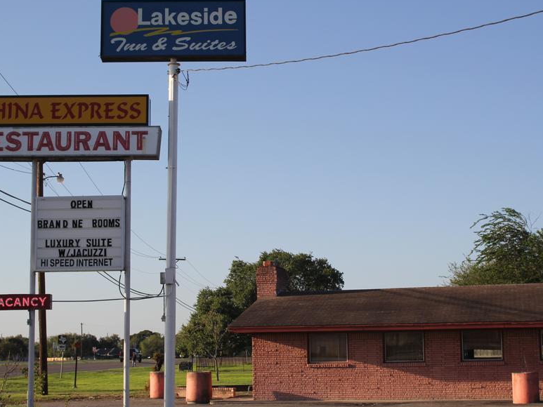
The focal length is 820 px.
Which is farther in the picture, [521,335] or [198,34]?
[521,335]

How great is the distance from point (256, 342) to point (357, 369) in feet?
11.6

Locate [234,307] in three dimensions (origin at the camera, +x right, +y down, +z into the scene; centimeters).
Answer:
(-324, 918, 7243)

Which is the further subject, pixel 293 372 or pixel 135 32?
pixel 293 372

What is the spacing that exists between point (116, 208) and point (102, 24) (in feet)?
14.2

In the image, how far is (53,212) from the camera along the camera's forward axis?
55.6ft

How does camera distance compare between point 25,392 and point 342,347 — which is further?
point 25,392

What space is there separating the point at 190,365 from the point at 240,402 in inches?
1273

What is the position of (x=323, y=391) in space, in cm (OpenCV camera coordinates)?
(173, 624, 2716)

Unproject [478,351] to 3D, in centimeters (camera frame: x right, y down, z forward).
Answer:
(670, 481, 2640)

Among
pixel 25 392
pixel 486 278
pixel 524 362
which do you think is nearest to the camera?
pixel 524 362

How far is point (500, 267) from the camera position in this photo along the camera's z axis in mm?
48921

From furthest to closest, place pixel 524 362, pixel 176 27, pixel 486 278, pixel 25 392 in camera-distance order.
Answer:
pixel 486 278 → pixel 25 392 → pixel 524 362 → pixel 176 27

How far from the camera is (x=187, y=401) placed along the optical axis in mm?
26592

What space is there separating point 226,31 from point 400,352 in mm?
13421

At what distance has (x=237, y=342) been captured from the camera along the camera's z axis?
230 feet

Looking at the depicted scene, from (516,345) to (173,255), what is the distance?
1394cm

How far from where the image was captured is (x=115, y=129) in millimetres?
17021

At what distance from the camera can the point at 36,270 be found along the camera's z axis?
16546 millimetres

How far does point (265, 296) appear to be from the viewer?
31.1 m

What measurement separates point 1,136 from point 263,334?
13.3 m

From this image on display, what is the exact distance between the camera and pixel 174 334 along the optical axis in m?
17.0

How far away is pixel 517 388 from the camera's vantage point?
926 inches
